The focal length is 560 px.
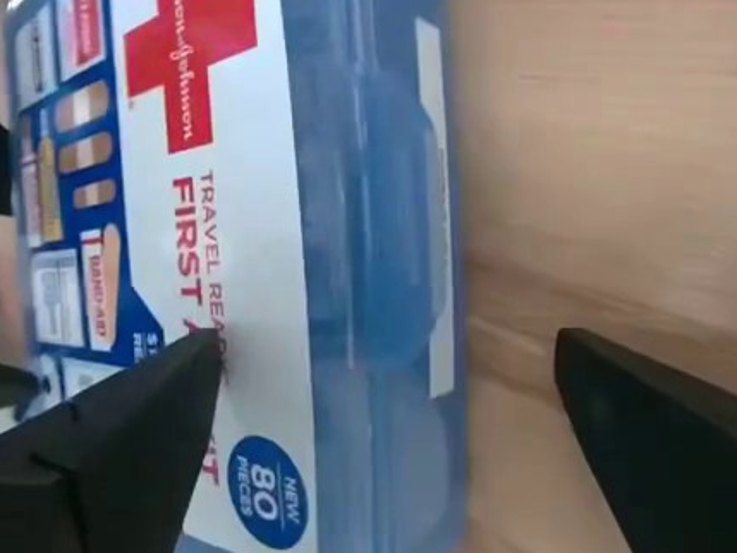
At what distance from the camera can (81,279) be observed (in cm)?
15.1

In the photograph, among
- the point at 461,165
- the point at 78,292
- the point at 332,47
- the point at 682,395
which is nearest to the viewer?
the point at 682,395

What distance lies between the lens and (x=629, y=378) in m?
0.086

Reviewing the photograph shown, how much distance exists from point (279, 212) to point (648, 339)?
7.2 cm

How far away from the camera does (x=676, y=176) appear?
0.326 feet

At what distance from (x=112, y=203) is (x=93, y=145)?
0.017 metres

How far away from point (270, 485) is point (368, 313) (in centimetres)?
4.2

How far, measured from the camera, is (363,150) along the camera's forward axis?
3.92 inches

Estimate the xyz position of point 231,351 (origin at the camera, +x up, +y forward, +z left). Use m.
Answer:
(-0.015, 0.114, 0.028)

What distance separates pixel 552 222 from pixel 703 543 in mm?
61

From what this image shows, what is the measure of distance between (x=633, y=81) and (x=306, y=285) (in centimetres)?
7.0

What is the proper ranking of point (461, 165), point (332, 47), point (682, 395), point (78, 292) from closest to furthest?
point (682, 395) < point (332, 47) < point (461, 165) < point (78, 292)

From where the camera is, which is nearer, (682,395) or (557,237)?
(682,395)

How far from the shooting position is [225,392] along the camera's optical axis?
116 millimetres

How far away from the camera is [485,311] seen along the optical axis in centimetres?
12.3

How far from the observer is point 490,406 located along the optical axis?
0.124 metres

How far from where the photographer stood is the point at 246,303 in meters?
0.111

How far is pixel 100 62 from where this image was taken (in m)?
0.135

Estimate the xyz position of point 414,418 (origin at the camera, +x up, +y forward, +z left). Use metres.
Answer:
(-0.028, 0.111, -0.009)

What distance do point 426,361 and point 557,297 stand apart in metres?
0.029

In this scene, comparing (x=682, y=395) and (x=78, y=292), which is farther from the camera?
(x=78, y=292)

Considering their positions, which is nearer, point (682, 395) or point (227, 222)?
point (682, 395)

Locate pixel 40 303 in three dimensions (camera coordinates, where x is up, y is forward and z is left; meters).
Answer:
(-0.008, 0.168, 0.101)
